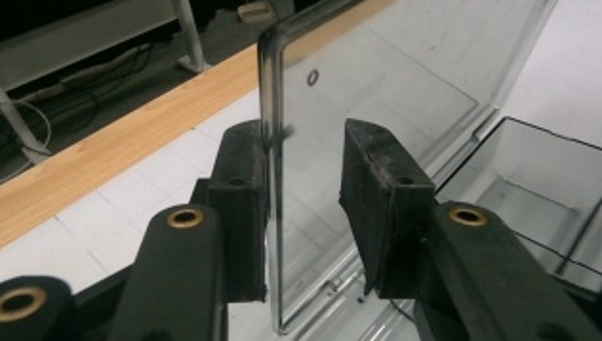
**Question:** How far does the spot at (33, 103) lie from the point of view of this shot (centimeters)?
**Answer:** Approx. 168.5 cm

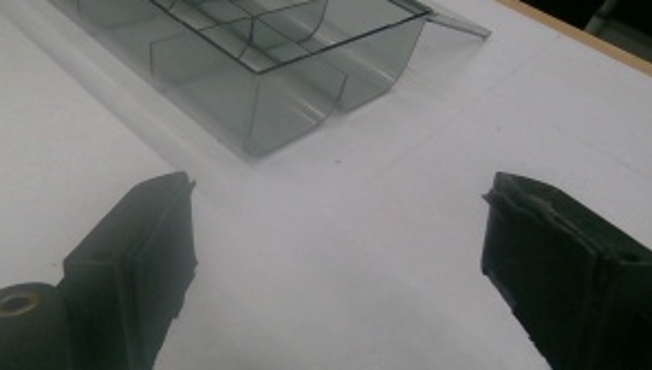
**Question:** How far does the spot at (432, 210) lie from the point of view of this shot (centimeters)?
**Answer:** Approx. 20.4 cm

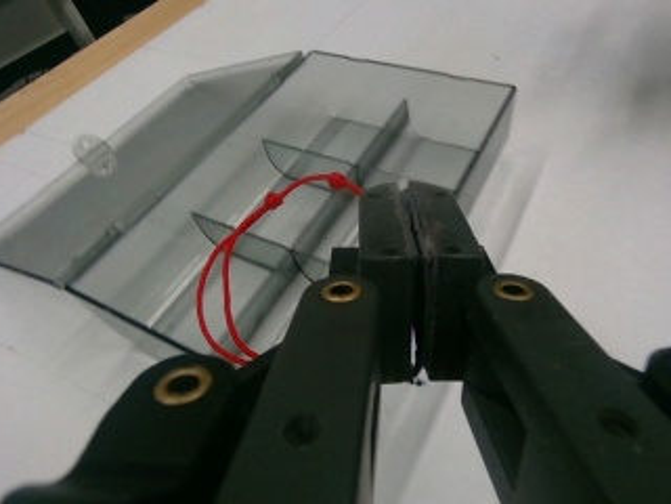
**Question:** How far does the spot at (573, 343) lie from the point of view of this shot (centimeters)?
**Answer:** Approx. 6.2 cm

